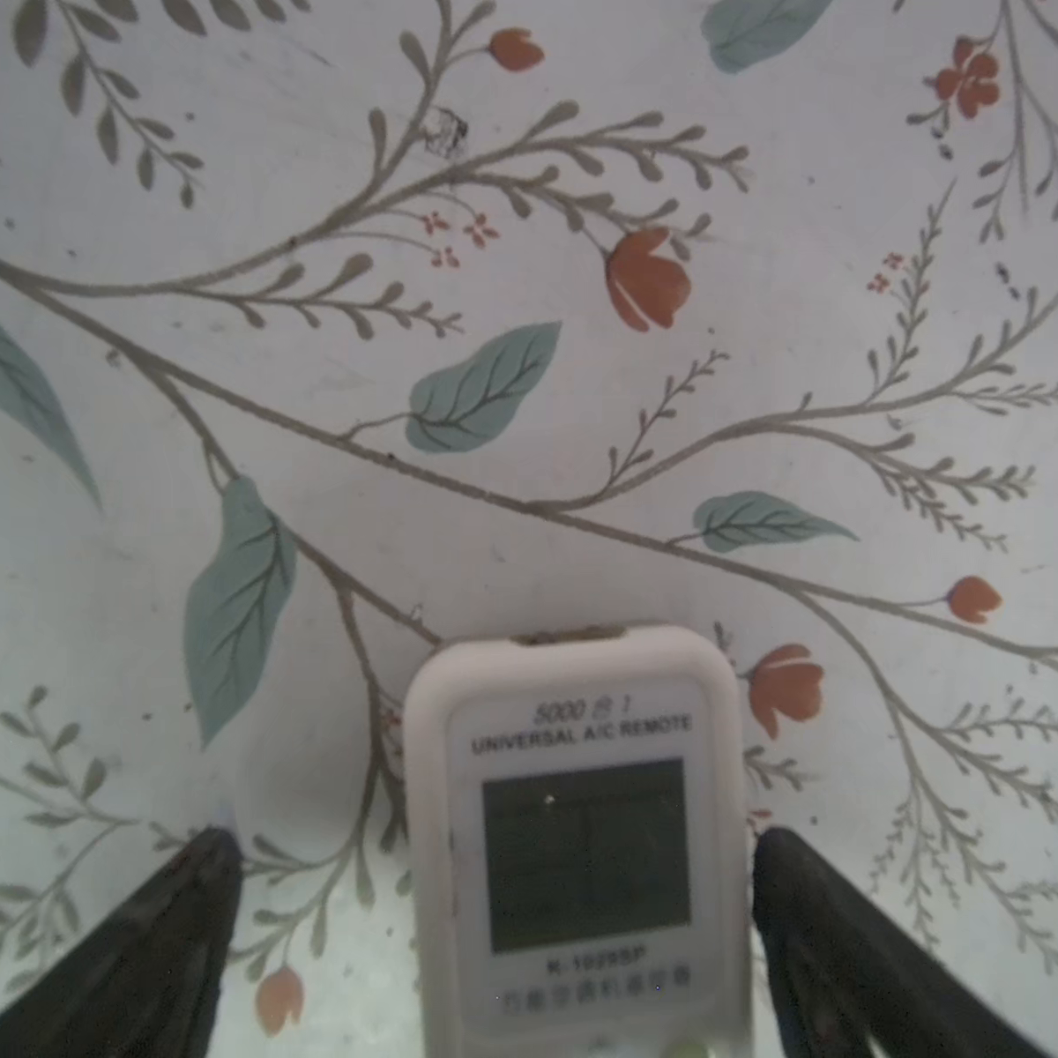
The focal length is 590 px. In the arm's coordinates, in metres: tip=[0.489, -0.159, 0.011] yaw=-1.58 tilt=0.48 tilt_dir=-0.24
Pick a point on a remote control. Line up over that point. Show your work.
Remote control: pixel (573, 823)
Spot straight below the gripper: (490, 865)
Gap right in the image ≈ 0.011 m
Gap up in the image ≈ 0.010 m
Image right, in the arm's axes = (cos(yaw), sin(yaw)) = (cos(-1.58), sin(-1.58)) = (-0.009, -1.000)
Image up, in the arm's axes = (-sin(yaw), cos(yaw)) = (1.000, -0.009)
Move = gap right × image right + gap up × image up = 0.011 × (-0.009, -1.000) + 0.010 × (1.000, -0.009) = (0.010, -0.011) m
Goal = tip + move = (0.489, -0.159) + (0.010, -0.011) = (0.499, -0.170) m
Length of the move = √(0.010² + (-0.011)²) = 0.015 m
Lined up to begin with (within 0.02 m)? 0.015 < 0.02, so yes
